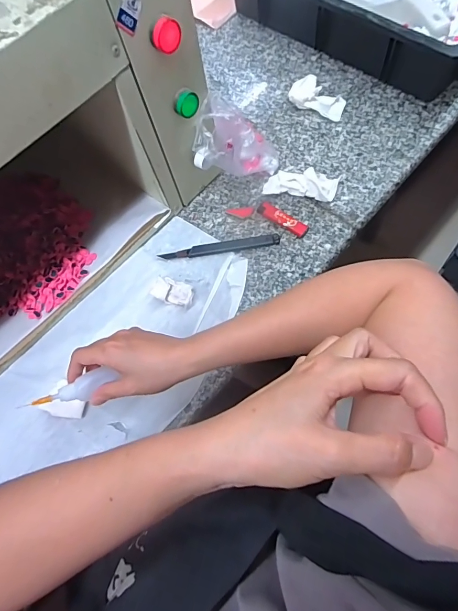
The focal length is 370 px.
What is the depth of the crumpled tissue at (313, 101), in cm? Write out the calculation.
Edges: (291, 86), (345, 106)
Actual span parallel to the image plane ≈ 8.9 cm
Span in the image = sqrt((345 - 291)^2 + (106 - 86)^2) = 58 px
Distance from the camera = focal length * actual span / span in the image = 370 * 8.9 / 58 = 56.8 cm
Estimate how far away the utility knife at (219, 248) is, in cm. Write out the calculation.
Edges: (158, 257), (280, 238)
Actual span parallel to the image plane ≈ 16.5 cm
Span in the image = sqrt((280 - 158)^2 + (257 - 238)^2) = 123 px
Distance from the camera = focal length * actual span / span in the image = 370 * 16.5 / 123 = 49.6 cm
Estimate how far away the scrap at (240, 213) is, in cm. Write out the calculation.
Edges: (225, 213), (254, 210)
Actual span parallel to the image plane ≈ 4.0 cm
Span in the image = sqrt((254 - 225)^2 + (213 - 210)^2) = 29 px
Distance from the camera = focal length * actual span / span in the image = 370 * 4.0 / 29 = 51.0 cm
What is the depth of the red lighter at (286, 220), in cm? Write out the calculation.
Edges: (259, 205), (306, 233)
Actual span parallel to the image plane ≈ 7.4 cm
Span in the image = sqrt((306 - 259)^2 + (233 - 205)^2) = 55 px
Distance from the camera = focal length * actual span / span in the image = 370 * 7.4 / 55 = 49.8 cm
